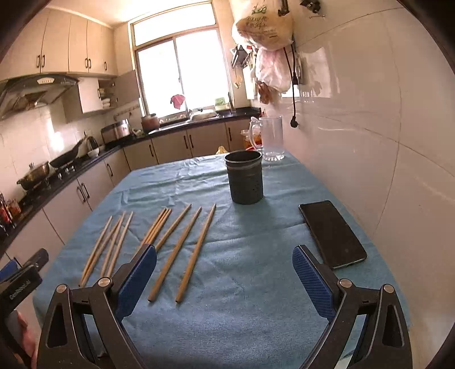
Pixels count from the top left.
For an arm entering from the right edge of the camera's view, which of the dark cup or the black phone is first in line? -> The black phone.
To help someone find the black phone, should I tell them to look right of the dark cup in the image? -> Yes.
